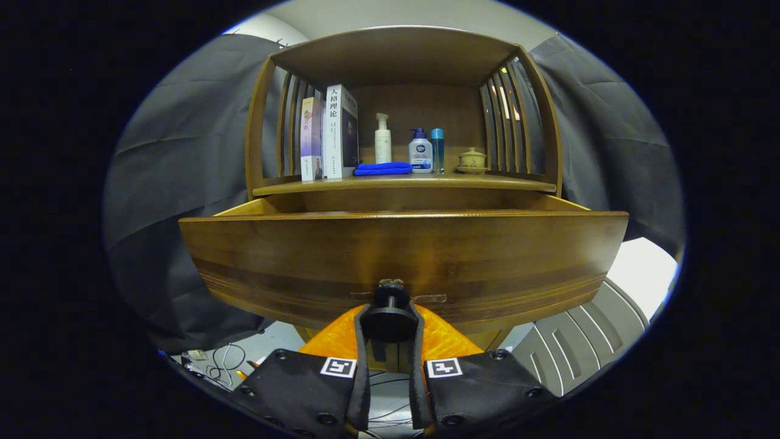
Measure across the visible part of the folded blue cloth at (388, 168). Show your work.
Physical span: about 13.2 cm
Endpoints: (354, 170), (412, 167)
Span in the image = sqrt((412 - 354)^2 + (170 - 167)^2) = 58 px
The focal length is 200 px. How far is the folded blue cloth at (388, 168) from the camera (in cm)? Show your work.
Depth = focal length * physical span / span in the image = 200 * 13.2 / 58 = 45.5 cm
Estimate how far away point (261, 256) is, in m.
0.14
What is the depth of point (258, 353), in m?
0.59
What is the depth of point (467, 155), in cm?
45.9
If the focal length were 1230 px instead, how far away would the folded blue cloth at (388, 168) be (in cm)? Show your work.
Depth = focal length * physical span / span in the image = 1230 * 13.2 / 58 = 279.9 cm
